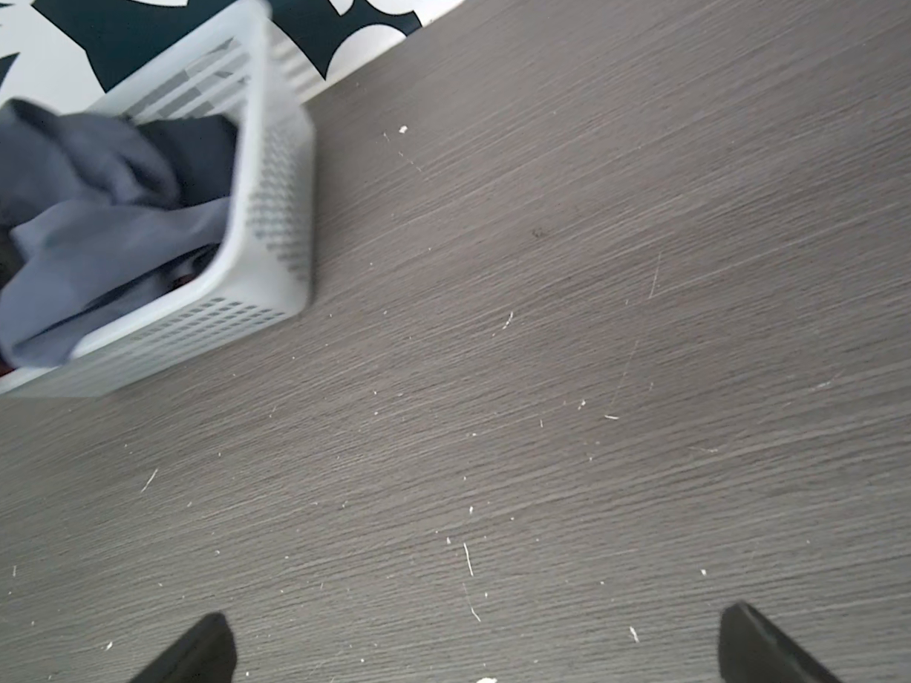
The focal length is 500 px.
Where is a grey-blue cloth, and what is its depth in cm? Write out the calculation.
Location: (76, 181)
Edge pixels: (82, 337), (100, 116)
Apparent size = √((100 − 82)² + (337 − 116)²) = 222 px
True size ≈ 17.3 cm
Depth = focal length × true size / apparent size = 500 × 17.3 / 222 = 39.0 cm
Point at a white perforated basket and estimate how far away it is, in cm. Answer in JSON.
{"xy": [220, 73], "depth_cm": 46.0}
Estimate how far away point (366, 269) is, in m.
0.399
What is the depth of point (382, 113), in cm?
45.7
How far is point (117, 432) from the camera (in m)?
0.485
